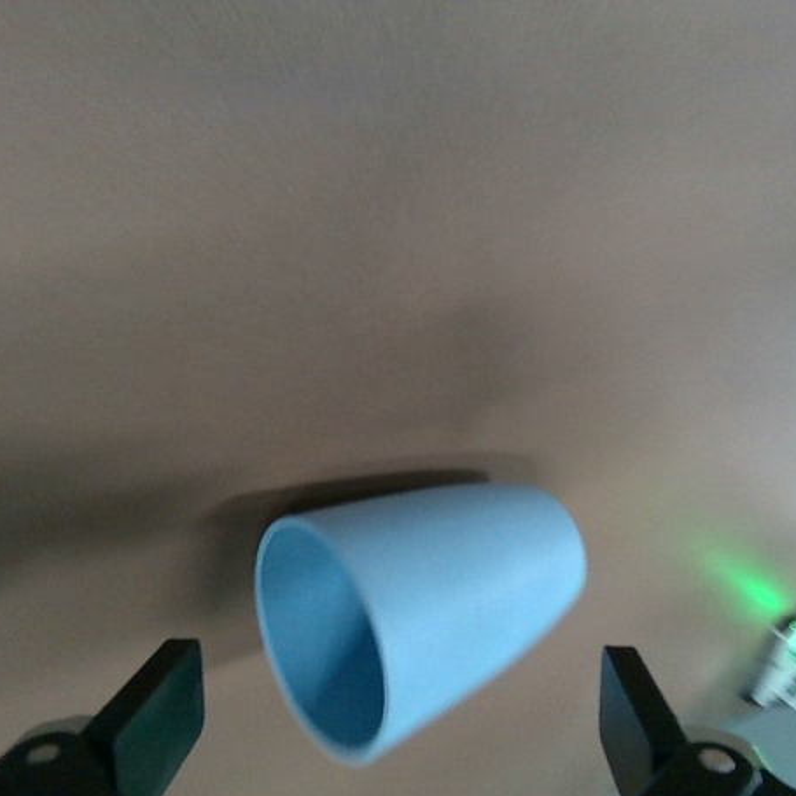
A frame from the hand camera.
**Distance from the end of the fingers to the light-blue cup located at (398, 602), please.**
1.9cm away.

